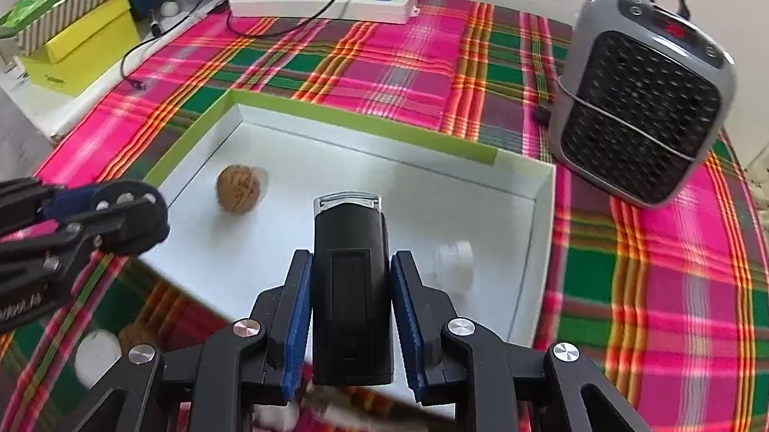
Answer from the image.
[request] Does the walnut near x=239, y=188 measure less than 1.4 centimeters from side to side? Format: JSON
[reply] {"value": false}
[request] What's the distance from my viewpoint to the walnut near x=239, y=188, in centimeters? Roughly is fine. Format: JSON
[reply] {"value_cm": 21}
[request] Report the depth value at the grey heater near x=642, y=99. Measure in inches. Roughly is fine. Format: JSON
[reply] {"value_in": 6}
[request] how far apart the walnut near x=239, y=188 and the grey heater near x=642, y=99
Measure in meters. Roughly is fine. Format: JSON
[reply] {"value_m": 0.25}
